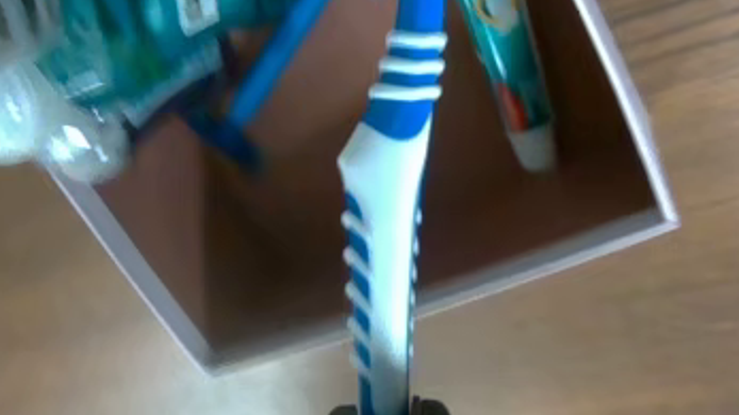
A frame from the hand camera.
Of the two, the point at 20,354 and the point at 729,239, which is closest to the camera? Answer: The point at 729,239 is the nearer one.
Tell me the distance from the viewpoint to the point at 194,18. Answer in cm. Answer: That's 21.4 centimeters.
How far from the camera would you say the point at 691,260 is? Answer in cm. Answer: Roughly 30.8 centimeters.
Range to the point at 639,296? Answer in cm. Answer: 32.3 centimeters.
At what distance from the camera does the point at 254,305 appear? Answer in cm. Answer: Looks like 32.0 centimeters.
